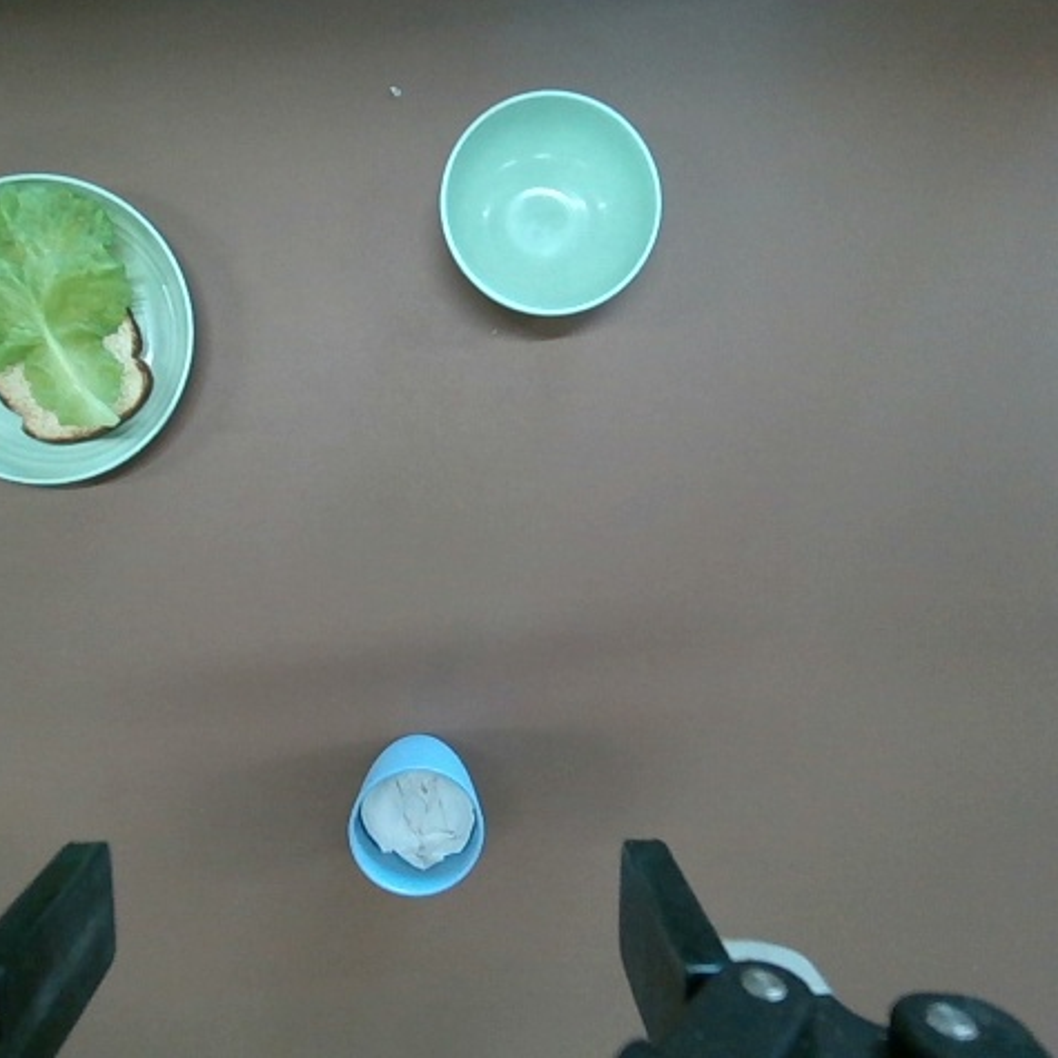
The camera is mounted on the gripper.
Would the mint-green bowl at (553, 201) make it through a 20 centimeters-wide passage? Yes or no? yes
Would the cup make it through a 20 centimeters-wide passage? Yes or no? yes
